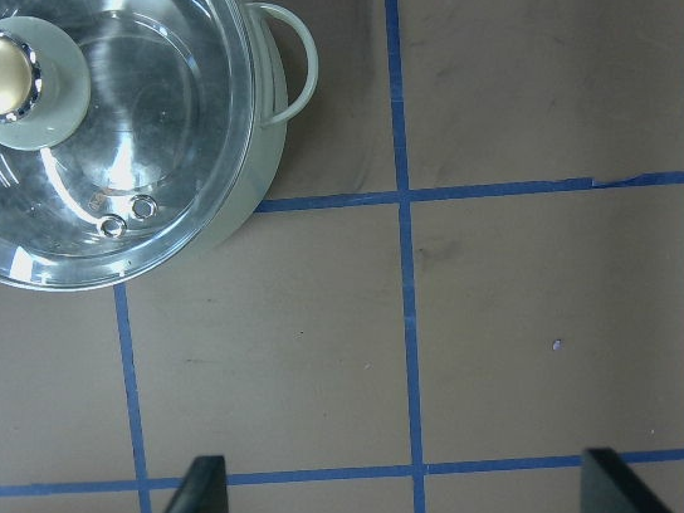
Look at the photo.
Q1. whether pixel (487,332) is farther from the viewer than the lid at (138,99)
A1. Yep.

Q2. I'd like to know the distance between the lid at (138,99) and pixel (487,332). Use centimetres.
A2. 32.2 centimetres.

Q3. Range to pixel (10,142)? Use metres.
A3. 0.325 metres.

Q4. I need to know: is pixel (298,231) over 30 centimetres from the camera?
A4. Yep.

